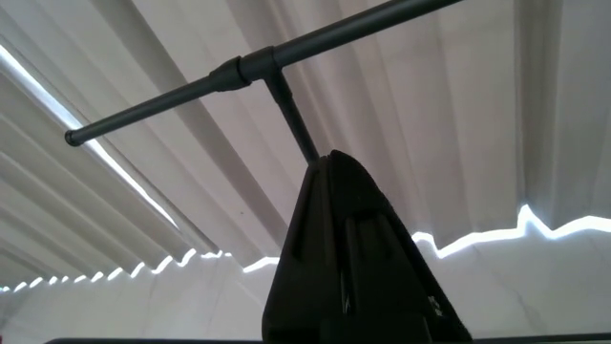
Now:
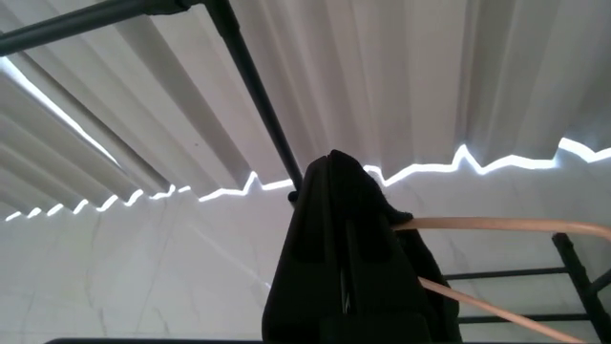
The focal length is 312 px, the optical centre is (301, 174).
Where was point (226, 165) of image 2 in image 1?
[271, 234]
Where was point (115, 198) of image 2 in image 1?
[170, 259]
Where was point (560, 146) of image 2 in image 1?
out of view
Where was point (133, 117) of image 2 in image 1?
[190, 184]
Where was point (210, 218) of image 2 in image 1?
[257, 284]
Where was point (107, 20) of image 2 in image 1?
[171, 104]
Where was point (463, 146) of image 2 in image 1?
[526, 207]
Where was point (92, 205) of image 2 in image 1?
[148, 268]
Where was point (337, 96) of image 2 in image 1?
[381, 159]
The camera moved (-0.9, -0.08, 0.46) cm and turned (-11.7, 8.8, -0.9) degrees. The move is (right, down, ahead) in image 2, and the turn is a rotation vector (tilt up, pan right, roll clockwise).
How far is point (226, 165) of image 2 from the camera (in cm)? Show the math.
Match in image 1: (271, 234)
Lens distortion: small
Corrected for the turn = (271, 234) rotated by (11.7, -8.8, 0.9) degrees = (222, 169)
Disparity in x = 222 - 226 = -4 px, too small to triangulate
Depth by eye ≈ 140.9 cm
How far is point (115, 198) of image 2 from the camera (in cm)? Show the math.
Match in image 1: (170, 259)
Lens distortion: small
Corrected for the turn = (170, 259) rotated by (11.7, -8.8, 0.9) degrees = (114, 195)
Disparity in y = 195 - 198 = -3 px, too small to triangulate
Depth by eye ≈ 177.2 cm
